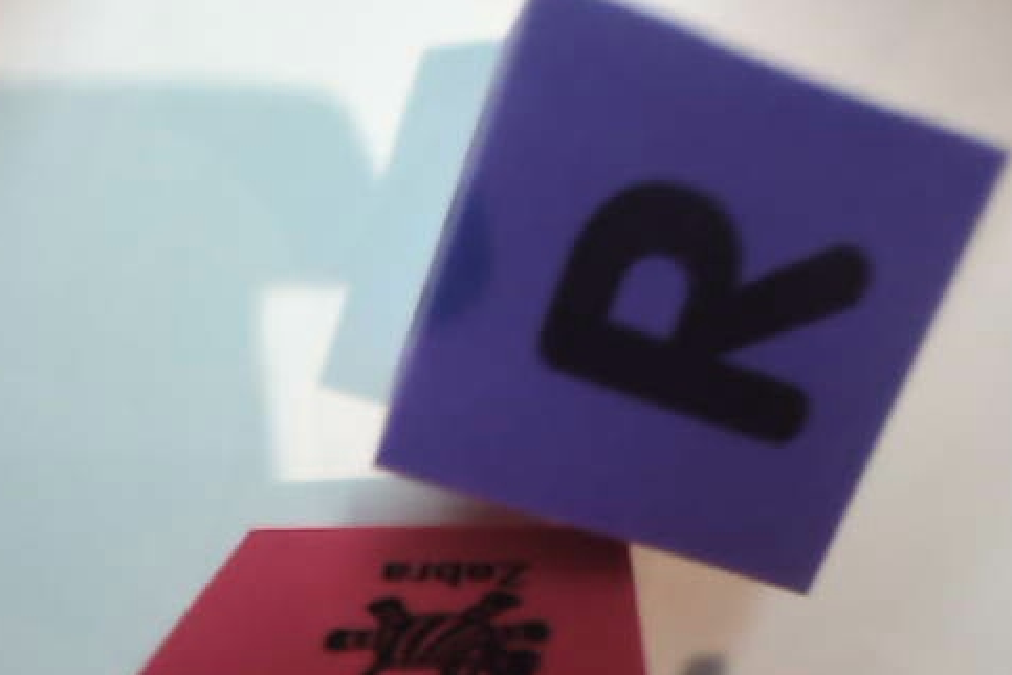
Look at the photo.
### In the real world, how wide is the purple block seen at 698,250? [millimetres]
50 mm

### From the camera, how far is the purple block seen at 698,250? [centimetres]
9.6 cm

